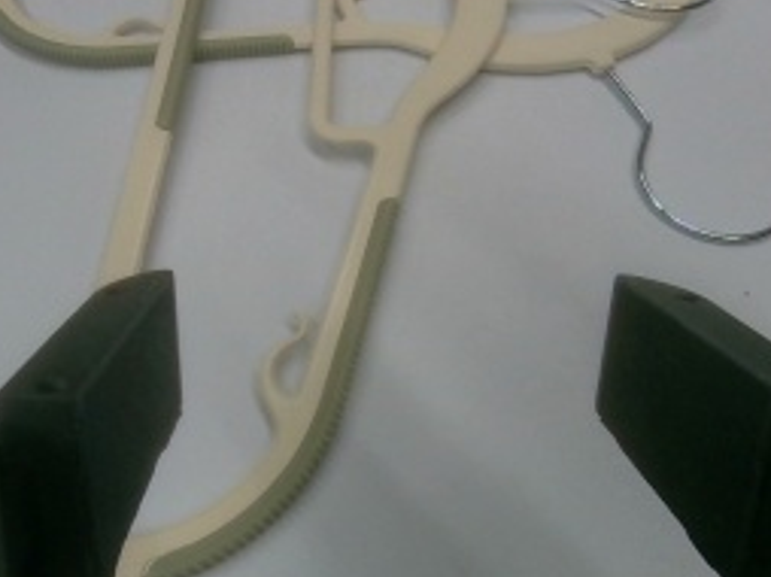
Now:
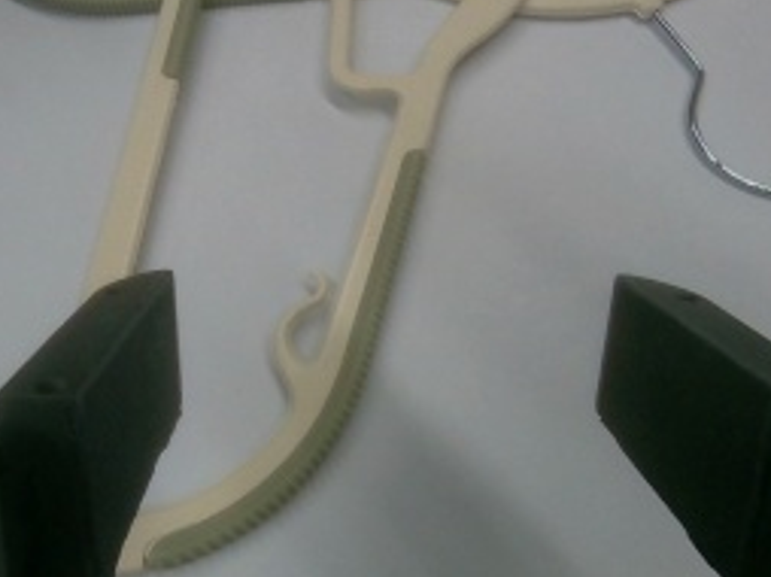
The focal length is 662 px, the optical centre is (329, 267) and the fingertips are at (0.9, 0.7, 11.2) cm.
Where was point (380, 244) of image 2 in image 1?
[357, 285]
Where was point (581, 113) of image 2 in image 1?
[541, 163]
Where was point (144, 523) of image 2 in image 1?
[139, 546]
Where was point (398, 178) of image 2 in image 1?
[373, 225]
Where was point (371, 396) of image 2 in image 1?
[350, 426]
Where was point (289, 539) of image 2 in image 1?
[278, 557]
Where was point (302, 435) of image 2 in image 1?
[287, 461]
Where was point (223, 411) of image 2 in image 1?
[212, 441]
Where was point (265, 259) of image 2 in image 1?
[252, 300]
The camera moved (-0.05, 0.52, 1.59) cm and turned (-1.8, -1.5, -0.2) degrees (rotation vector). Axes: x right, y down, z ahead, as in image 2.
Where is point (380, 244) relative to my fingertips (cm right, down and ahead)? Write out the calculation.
In image 1: (357, 285)
Lens distortion: small
With the camera's turn undone = (357, 285) rotated by (1.8, 1.5, 0.2) degrees = (374, 264)
Disparity in y = 264 - 244 = 20 px
Pixels from centre = 264 - 267 = -3 px
Depth = (focal length · move down - pixels from centre · move ahead) / disparity = (662 · 0.52 - (-3) · 1.59) / 20 = (344.24 - (-4.77)) / 20 = 349.01 / 20 = 17.5 cm
Right of the camera = (x - centre x) · depth / focal length = (380 - 329) · 17.5 / 662 = 1.3 cm
Down from the camera = (y - centre y) · depth / focal length = (244 - 267) · 17.5 / 662 = -0.6 cm
Offset = (right, down, depth) - fingertips = (1.3, -0.6, 17.5) - (0.9, 0.7, 11.2) = (0.4, -1.3, 6.3) cm
Would closing now pinch that exact spot? no
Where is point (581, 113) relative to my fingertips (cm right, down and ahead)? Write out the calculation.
In image 1: (541, 163)
Lens distortion: small
With the camera's turn undone = (541, 163) rotated by (1.8, 1.5, 0.2) degrees = (562, 141)
Disparity in y = 141 - 113 = 28 px
Pixels from centre = 141 - 267 = -126 px
Depth = (focal length · move down - pixels from centre · move ahead) / disparity = (662 · 0.52 - (-126) · 1.59) / 28 = (344.24 - (-200.34)) / 28 = 544.58 / 28 = 19.4 cm
Right of the camera = (x - centre x) · depth / focal length = (581 - 329) · 19.4 / 662 = 7.4 cm
Down from the camera = (y - centre y) · depth / focal length = (113 - 267) · 19.4 / 662 = -4.5 cm
Offset = (right, down, depth) - fingertips = (7.4, -4.5, 19.4) - (0.9, 0.7, 11.2) = (6.5, -5.2, 8.2) cm
Would closing now pinch that exact spot? no
